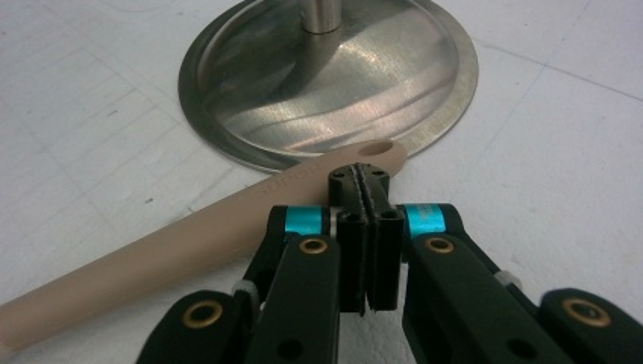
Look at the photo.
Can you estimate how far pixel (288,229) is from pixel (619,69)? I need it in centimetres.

Approximately 17.5cm.

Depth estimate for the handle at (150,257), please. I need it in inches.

Approximately 3.3in.

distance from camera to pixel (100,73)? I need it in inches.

Approximately 6.9in.

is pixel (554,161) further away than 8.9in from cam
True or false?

False.

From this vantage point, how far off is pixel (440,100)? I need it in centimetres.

Approximately 14.3cm.

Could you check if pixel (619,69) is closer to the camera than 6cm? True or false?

False.

